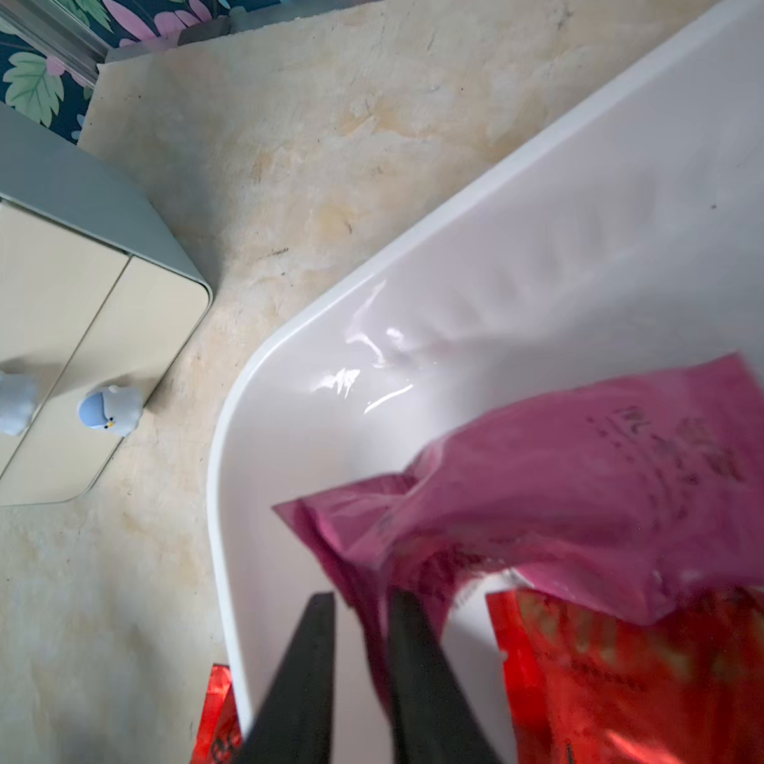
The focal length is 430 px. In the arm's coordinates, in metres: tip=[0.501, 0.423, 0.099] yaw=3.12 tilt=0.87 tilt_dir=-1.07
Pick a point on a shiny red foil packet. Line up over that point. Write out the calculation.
Shiny red foil packet: pixel (679, 675)
Where the gripper would land: (451, 571)
Error right in the image ≈ 0.062 m
Error up in the image ≈ -0.012 m
Image right, in the arm's axes = (cos(yaw), sin(yaw)) = (cos(3.12), sin(3.12)) = (-1.000, 0.022)
Image up, in the arm's axes = (-sin(yaw), cos(yaw)) = (-0.022, -1.000)
Move = error right × image right + error up × image up = 0.062 × (-1.000, 0.022) + (-0.012) × (-0.022, -1.000) = (-0.062, 0.013) m
Target = tip + move = (0.501, 0.423) + (-0.062, 0.013) = (0.439, 0.436) m
Length of the move = √((-0.062)² + 0.013²) = 0.063 m
Lined up before the move (within 0.02 m)? 0.063 ≥ 0.02, so no
